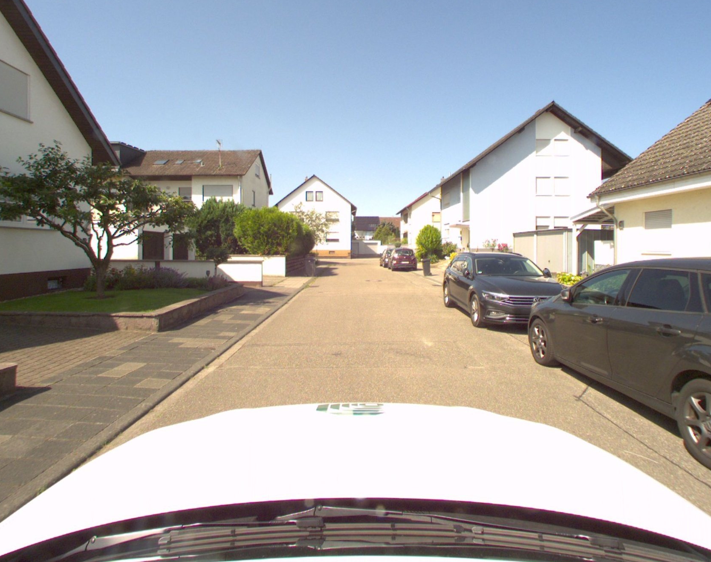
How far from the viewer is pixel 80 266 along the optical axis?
12.7 metres

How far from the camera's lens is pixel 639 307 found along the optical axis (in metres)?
3.84

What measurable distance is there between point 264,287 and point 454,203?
24.1 metres

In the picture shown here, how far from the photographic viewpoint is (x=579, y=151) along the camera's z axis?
29.1 meters

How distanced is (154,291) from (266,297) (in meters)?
3.13

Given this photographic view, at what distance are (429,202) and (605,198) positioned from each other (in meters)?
43.4

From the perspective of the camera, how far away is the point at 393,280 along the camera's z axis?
20199mm

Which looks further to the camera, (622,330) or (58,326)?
(58,326)

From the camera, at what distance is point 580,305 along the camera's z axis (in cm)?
479

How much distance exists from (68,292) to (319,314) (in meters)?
7.29

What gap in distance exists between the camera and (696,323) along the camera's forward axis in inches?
125

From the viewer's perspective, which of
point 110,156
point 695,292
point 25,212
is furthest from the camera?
point 110,156

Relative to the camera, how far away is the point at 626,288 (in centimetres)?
414

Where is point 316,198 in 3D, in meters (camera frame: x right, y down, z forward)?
(-5.48, -11.40, 56.36)

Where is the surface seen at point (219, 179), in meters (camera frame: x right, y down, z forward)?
(-11.05, -8.07, 32.46)

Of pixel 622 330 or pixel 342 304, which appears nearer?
pixel 622 330

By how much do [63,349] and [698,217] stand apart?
1429 cm

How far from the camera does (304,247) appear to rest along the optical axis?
28651mm

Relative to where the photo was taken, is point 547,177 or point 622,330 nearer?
point 622,330

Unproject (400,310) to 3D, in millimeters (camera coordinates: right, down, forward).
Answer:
(1064, 674, 10204)

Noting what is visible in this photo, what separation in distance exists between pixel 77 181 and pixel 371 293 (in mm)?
8882

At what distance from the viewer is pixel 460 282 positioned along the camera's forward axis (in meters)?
9.53

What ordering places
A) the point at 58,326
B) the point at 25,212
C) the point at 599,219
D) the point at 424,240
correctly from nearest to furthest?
the point at 58,326, the point at 25,212, the point at 599,219, the point at 424,240
